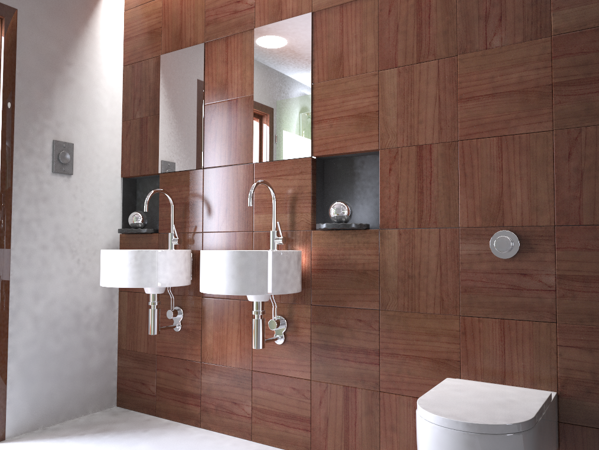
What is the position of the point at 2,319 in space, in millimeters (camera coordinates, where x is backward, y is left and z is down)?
(-2382, 1353, 430)

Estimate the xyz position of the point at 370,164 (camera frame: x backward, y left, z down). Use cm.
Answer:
(-224, -30, -26)

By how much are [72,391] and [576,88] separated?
262 centimetres

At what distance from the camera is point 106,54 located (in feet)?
9.48

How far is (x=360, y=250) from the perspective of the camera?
6.95 ft

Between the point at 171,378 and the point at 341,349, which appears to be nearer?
the point at 341,349

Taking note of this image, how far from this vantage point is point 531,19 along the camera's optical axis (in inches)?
70.7

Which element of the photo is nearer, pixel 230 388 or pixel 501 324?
pixel 501 324

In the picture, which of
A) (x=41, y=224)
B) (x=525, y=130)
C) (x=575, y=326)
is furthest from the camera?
(x=41, y=224)

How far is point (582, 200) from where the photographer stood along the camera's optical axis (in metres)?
1.68

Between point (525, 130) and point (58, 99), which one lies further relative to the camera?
point (58, 99)

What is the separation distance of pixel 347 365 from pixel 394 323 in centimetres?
27

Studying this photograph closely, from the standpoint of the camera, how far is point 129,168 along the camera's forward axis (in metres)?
2.91

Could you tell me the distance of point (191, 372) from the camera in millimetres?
2598

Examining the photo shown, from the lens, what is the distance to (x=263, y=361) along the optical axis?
236 centimetres

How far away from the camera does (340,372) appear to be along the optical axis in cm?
214

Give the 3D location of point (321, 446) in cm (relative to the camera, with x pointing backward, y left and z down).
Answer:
(-218, -9, 92)

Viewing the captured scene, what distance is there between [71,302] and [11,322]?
1.02 feet

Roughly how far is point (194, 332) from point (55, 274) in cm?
75

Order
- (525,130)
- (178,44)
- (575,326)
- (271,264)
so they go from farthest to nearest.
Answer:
1. (178,44)
2. (271,264)
3. (525,130)
4. (575,326)

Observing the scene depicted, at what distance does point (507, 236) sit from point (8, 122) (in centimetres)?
222

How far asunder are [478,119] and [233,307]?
136 cm

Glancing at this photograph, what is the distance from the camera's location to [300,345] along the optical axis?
2255mm
